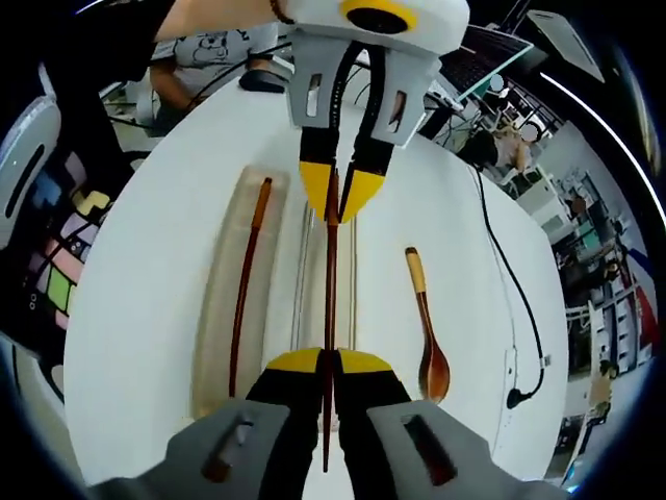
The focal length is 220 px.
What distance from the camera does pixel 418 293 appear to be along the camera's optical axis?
0.729 ft

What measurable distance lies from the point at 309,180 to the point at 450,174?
1.215 ft

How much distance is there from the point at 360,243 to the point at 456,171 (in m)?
0.338

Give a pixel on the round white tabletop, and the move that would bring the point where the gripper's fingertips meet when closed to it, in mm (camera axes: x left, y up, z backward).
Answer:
(156,271), offset (165, 36, -22)

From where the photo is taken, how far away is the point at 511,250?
35.5 cm

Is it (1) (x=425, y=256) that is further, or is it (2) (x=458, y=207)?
(2) (x=458, y=207)

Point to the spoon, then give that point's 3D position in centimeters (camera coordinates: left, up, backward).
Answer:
(427,340), at (-10.3, -9.6, -20.3)

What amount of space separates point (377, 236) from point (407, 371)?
0.148 metres

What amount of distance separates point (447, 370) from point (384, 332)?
8.9 centimetres

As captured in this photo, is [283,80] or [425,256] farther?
[283,80]

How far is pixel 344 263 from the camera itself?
0.213m

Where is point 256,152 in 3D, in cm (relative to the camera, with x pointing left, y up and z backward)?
(9.1, 12.0, -24.3)

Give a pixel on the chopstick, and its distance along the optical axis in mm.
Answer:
[242,286], 168 mm

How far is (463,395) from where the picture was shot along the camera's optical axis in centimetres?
18.5

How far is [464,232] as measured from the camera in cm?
30.8

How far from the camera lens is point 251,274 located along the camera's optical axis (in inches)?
7.05

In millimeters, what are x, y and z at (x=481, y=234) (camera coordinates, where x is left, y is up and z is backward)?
(-272, 27, -327)

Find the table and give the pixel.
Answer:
[135, 271]

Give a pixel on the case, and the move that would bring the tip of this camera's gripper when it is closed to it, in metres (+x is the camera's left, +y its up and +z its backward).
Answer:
(213, 344), offset (0.102, -0.019, -0.016)

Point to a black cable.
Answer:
[528,302]

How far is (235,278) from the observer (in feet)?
0.567

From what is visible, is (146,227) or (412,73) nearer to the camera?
(412,73)

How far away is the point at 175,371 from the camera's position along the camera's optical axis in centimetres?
12.2
